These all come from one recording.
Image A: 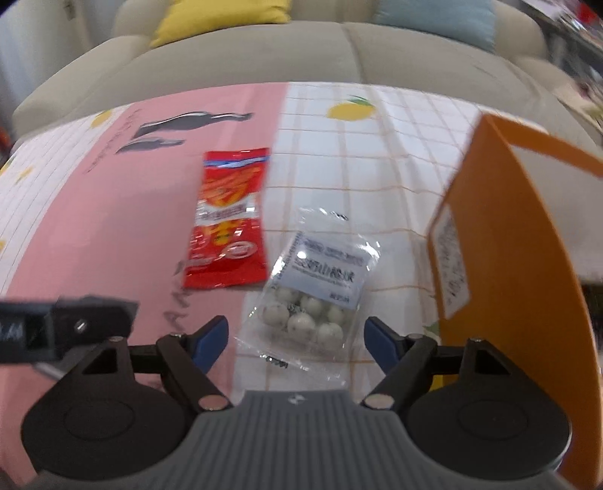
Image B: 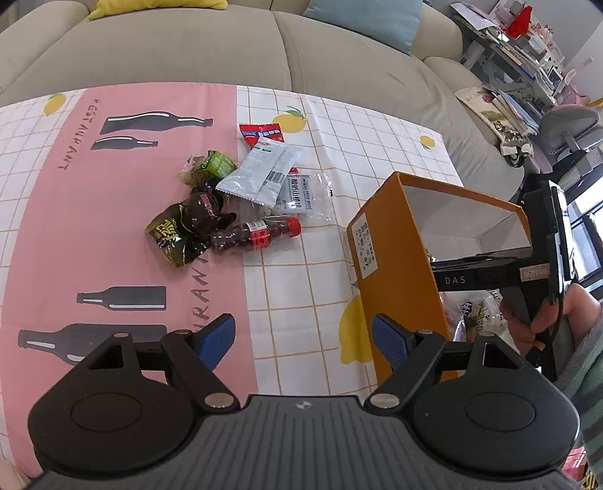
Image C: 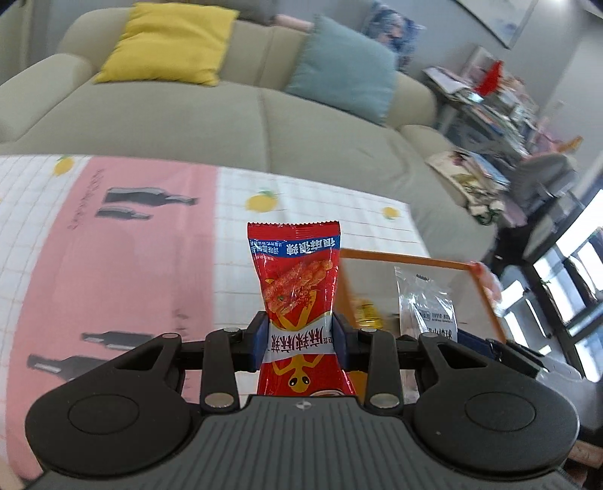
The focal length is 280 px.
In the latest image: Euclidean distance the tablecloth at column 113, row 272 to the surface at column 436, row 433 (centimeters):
41.4
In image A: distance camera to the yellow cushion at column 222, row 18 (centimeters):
61.0
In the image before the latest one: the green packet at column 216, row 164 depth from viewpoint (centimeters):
29.4
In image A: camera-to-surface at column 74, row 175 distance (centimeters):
29.3
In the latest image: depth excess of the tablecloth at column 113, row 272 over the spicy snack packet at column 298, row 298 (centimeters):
18.1
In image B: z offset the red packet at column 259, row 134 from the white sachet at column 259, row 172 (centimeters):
7.3
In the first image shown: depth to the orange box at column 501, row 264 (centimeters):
10.6
